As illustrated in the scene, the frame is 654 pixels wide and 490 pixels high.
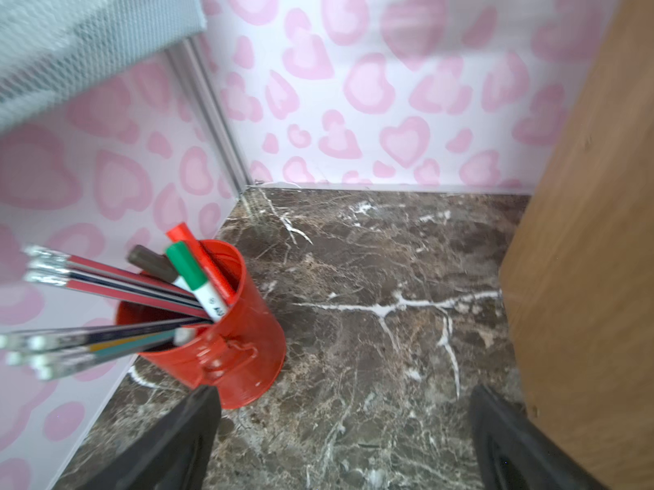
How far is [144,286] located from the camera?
0.221m

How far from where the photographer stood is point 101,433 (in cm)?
26.9

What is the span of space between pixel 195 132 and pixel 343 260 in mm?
296

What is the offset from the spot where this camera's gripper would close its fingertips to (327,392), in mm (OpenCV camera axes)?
(-5, 77, 159)

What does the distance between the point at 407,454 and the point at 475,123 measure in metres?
0.372

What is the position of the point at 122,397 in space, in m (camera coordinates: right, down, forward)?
(-0.203, 0.143, 0.288)

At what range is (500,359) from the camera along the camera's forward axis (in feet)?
0.800

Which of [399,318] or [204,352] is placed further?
[399,318]

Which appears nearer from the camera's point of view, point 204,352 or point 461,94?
point 204,352

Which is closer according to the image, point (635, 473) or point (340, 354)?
point (635, 473)

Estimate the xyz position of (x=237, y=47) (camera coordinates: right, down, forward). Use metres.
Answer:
(-0.122, -0.255, 0.385)

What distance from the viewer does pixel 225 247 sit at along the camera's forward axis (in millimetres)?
234

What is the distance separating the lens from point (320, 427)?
0.237 metres

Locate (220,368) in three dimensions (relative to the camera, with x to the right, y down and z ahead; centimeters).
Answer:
(-7.5, 8.3, 20.1)

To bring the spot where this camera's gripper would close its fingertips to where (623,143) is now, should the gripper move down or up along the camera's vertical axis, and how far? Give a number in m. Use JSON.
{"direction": "up", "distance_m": 0.097}

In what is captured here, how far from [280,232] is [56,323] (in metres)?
0.248

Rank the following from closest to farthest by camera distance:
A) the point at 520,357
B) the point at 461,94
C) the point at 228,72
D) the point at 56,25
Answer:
the point at 56,25 → the point at 520,357 → the point at 461,94 → the point at 228,72

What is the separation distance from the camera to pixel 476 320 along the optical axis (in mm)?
270

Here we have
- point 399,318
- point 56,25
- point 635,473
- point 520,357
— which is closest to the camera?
point 635,473

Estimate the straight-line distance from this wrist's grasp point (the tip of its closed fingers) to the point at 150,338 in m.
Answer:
0.150

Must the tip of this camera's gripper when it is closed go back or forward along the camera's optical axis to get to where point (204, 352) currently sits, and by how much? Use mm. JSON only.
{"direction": "forward", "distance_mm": 92}

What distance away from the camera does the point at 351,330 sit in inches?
11.34

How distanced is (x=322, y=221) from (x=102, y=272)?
0.257 metres

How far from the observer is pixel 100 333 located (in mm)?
162

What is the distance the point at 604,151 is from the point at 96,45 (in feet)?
1.060

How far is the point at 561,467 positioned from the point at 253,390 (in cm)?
23.5

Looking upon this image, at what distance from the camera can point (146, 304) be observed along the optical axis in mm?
215
